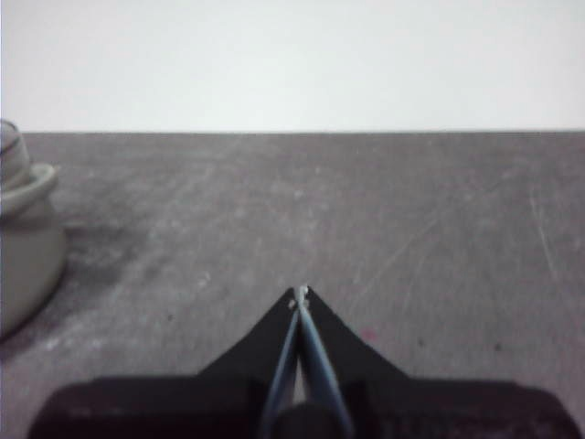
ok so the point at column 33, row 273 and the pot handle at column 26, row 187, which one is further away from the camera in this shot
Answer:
the point at column 33, row 273
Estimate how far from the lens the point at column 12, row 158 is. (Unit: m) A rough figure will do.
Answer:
0.31 m
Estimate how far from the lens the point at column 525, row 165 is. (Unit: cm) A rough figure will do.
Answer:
58 cm
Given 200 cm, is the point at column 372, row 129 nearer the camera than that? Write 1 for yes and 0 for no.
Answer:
1
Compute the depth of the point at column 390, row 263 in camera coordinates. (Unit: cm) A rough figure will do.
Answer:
39 cm
